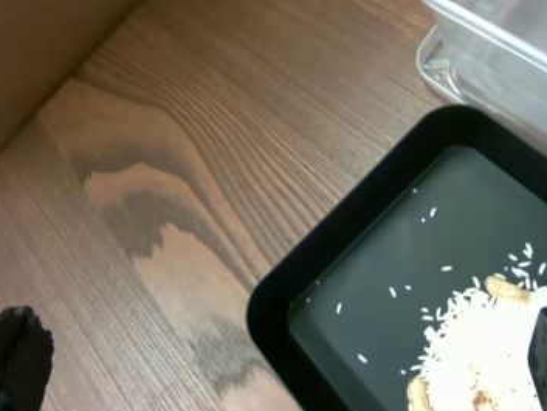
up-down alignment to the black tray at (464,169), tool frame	7.6 cm down
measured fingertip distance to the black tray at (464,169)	25.1 cm
